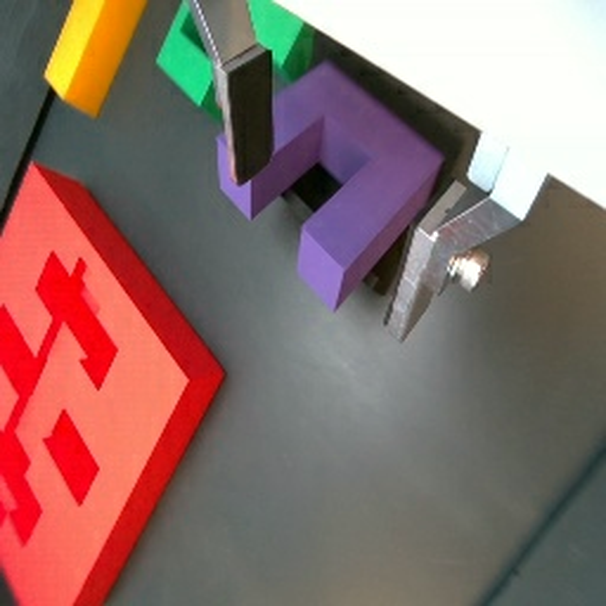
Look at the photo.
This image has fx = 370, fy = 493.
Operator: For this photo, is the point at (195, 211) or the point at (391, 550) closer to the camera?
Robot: It's the point at (391, 550).
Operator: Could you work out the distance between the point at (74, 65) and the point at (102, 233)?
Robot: My estimate is 12.7 cm.
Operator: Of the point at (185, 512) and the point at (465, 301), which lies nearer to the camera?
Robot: The point at (465, 301) sits closer.
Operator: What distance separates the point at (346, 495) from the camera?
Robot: 27.5 cm.
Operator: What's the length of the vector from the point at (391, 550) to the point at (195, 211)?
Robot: Somewhere around 26.1 cm.
